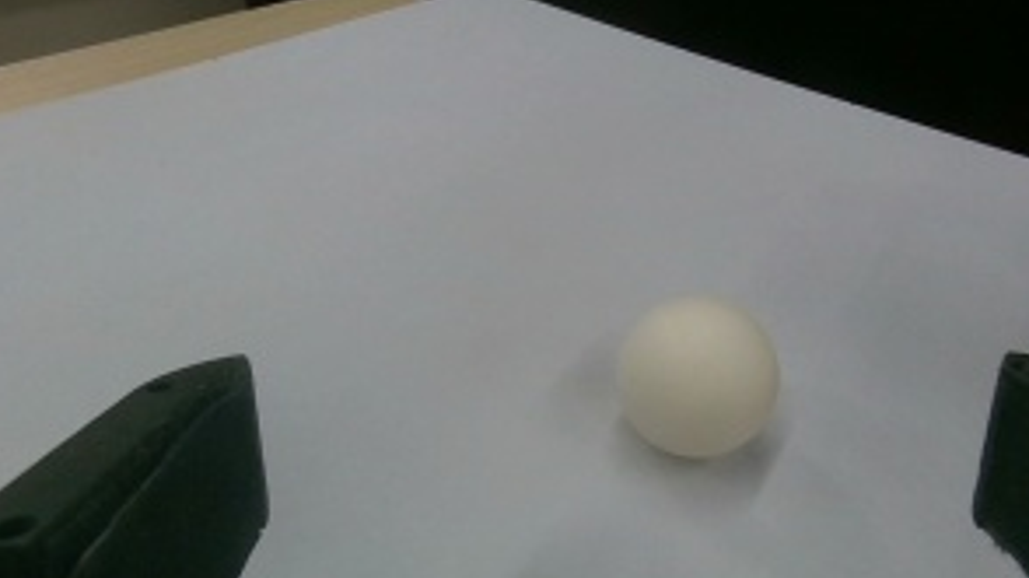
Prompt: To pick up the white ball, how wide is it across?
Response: Side to side, the width of the white ball is about 3.8 centimeters.

